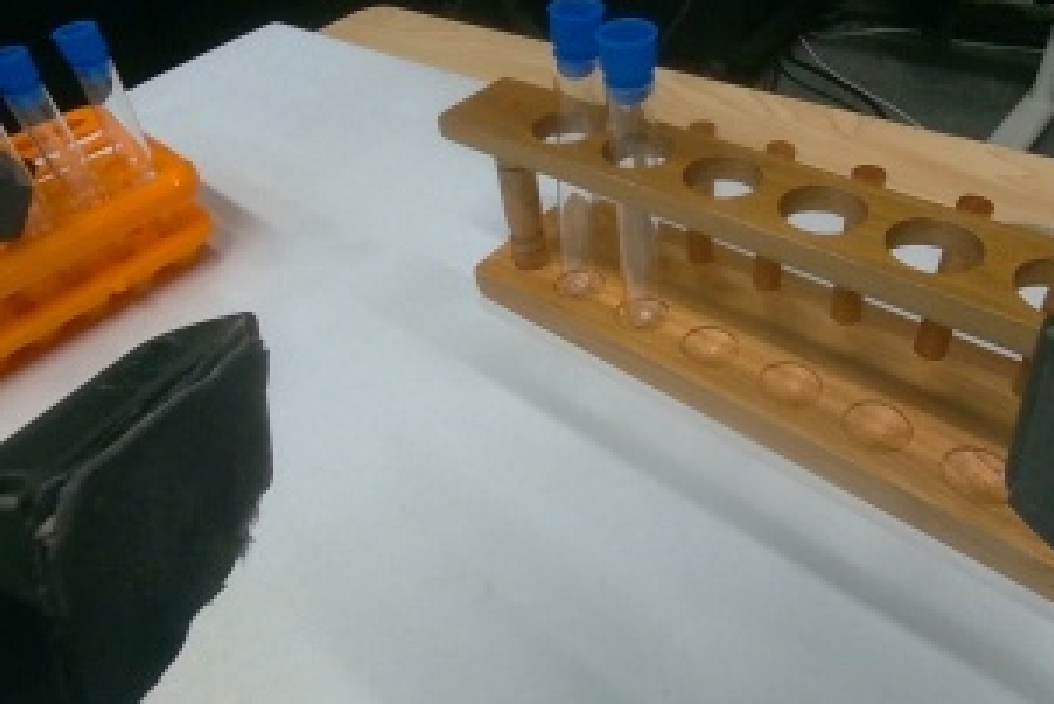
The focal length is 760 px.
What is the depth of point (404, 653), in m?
0.21
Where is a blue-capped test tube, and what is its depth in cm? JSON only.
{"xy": [5, 64], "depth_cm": 28.0}
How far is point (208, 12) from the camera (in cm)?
114.2
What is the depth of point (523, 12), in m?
1.57
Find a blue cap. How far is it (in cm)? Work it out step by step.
Location: (628, 33)
Edge pixels: (626, 19), (626, 103)
Size in the image = 103 - 19 = 84 px
True size ≈ 2.3 cm
Depth = focal length * true size / size in the image = 760 * 2.3 / 84 = 20.8 cm
